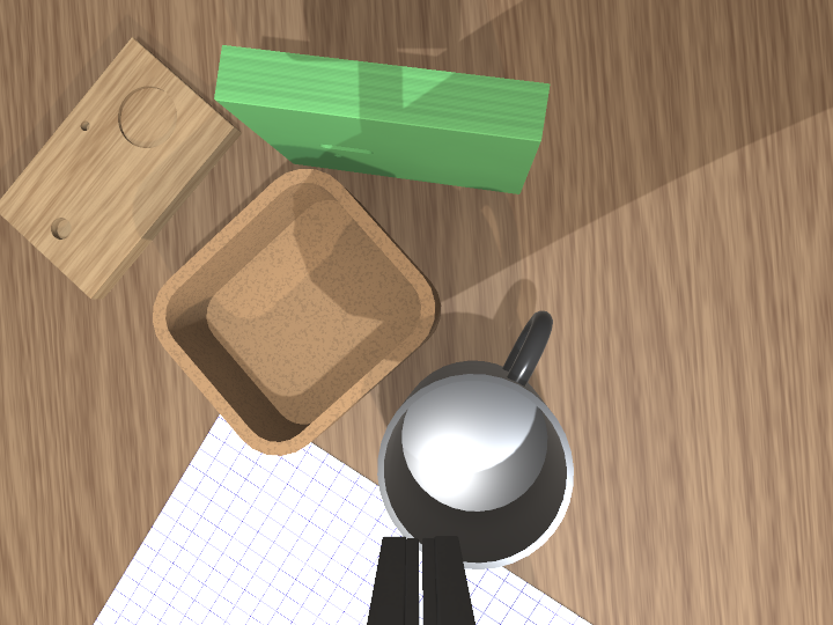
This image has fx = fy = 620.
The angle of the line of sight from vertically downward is 5 deg.
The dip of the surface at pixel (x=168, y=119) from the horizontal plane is 0 deg.
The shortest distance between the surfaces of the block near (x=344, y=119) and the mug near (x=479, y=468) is 6.7 centimetres.
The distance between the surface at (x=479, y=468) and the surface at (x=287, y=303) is 14.5 centimetres.
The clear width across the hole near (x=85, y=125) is 0.6 centimetres.
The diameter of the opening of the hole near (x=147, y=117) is 3.6 centimetres.
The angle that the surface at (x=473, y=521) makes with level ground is 90 deg.
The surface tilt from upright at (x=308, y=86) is 90 deg.
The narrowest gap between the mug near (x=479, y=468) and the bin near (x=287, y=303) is 1.5 centimetres.
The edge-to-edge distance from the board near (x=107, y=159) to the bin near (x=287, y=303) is 4.7 centimetres.
